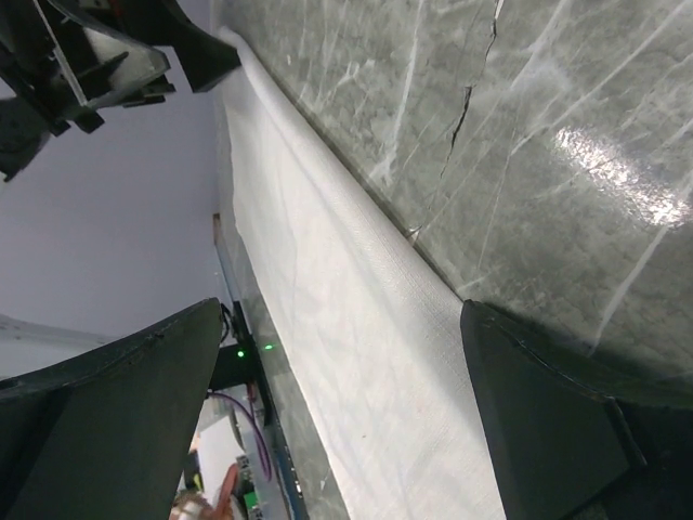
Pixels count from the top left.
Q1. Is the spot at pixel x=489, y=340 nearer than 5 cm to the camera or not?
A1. No.

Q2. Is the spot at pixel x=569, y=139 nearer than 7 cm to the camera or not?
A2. No.

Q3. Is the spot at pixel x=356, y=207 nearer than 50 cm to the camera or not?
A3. Yes.

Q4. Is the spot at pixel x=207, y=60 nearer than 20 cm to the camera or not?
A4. No.

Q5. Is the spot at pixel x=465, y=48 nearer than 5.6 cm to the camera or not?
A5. No.

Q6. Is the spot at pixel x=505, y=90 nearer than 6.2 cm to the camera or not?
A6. No.

